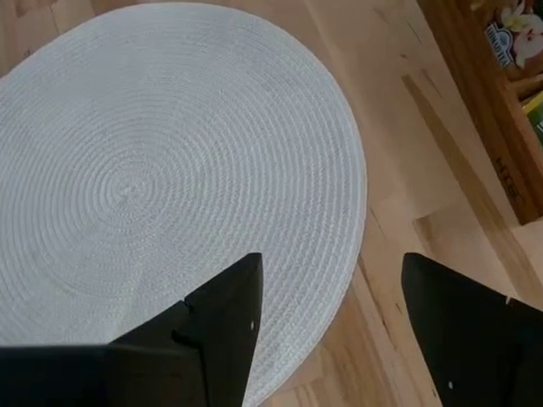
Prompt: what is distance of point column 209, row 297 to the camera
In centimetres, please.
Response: 7.6 cm

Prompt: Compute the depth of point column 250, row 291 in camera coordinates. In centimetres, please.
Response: 8.7 cm

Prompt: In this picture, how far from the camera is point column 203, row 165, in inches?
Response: 11.7 in

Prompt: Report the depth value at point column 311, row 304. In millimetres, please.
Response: 251 mm

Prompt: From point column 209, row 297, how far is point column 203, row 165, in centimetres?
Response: 23.1 cm

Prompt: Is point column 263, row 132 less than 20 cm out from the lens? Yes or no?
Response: No

